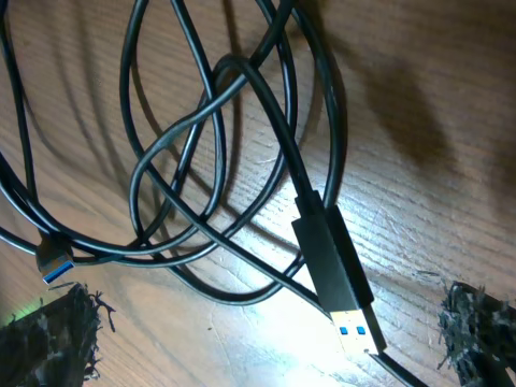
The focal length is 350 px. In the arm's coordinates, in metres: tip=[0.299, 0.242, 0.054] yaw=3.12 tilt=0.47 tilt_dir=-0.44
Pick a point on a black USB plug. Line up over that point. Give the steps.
Black USB plug: pixel (332, 261)
Where the gripper would land: (323, 241)
Offset right in the image ≈ 0.016 m
Offset up in the image ≈ 0.014 m (measured parallel to the ground, though from here the point appears below the landing spot)
Image right, in the arm's axes = (cos(yaw), sin(yaw)) = (cos(3.12), sin(3.12)) = (-1.000, 0.022)
Image up, in the arm's axes = (-sin(yaw), cos(yaw)) = (-0.022, -1.000)
Move = offset right × image right + offset up × image up = 0.016 × (-1.000, 0.022) + 0.014 × (-0.022, -1.000) = (-0.016, -0.014) m
Goal = tip + move = (0.299, 0.242) + (-0.016, -0.014) = (0.283, 0.228) m
Distance to move = √((-0.016)² + (-0.014)²) = 0.021 m
Lined up before moving (within 0.02 m)? 0.021 ≥ 0.02, so no
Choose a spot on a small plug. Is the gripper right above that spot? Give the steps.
Small plug: pixel (55, 253)
Where the gripper would land: (323, 241)
Offset right in the image ≈ -0.114 m
Offset up in the image ≈ -0.010 m
Image right, in the arm's axes = (cos(yaw), sin(yaw)) = (cos(3.12), sin(3.12)) = (-1.000, 0.022)
Image up, in the arm's axes = (-sin(yaw), cos(yaw)) = (-0.022, -1.000)
Move = offset right × image right + offset up × image up = -0.114 × (-1.000, 0.022) + (-0.010) × (-0.022, -1.000) = (0.114, 0.007) m
Goal = tip + move = (0.299, 0.242) + (0.114, 0.007) = (0.413, 0.249) m
Distance to move = √(0.114² + 0.007²) = 0.114 m
Lined up (within 0.02 m)? 0.114 ≥ 0.02, so no
